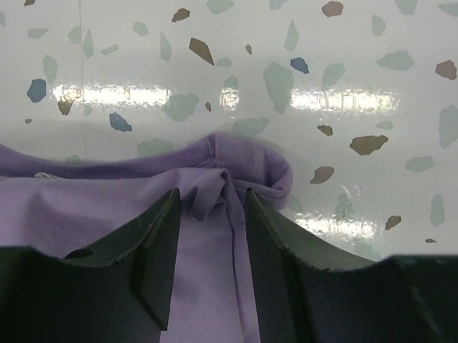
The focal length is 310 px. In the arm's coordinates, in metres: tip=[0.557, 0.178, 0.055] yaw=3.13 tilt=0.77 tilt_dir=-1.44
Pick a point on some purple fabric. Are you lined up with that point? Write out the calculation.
Purple fabric: at (7, 208)
Going straight down, the gripper lands at: (213, 193)
Offset right in the picture ≈ -0.090 m
Offset up in the picture ≈ -0.002 m
Picture right, in the arm's axes = (cos(yaw), sin(yaw)) = (cos(3.13), sin(3.13)) = (-1.000, 0.012)
Picture up, in the arm's axes = (-sin(yaw), cos(yaw)) = (-0.012, -1.000)
Move = offset right · picture right + offset up · picture up = -0.090 · (-1.000, 0.012) + (-0.002) · (-0.012, -1.000) = (0.090, 0.001) m
New position = tip + move = (0.557, 0.178) + (0.090, 0.001) = (0.647, 0.179) m
Distance to move = √(0.090² + 0.001²) = 0.090 m
Lined up (within 0.02 m)? 0.090 ≥ 0.02, so no
